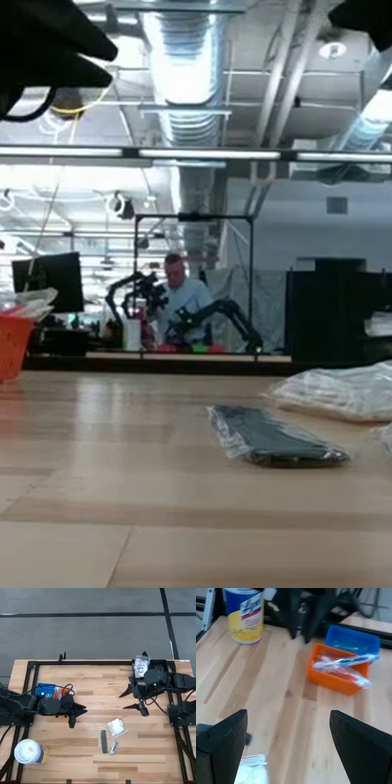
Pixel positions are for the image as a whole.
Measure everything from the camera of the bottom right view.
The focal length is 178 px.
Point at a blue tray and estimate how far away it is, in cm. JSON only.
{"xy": [354, 639], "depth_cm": 56.7}
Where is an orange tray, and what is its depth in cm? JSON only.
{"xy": [338, 674], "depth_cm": 45.3}
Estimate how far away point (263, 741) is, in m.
0.379
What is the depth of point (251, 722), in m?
0.404
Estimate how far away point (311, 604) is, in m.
0.264
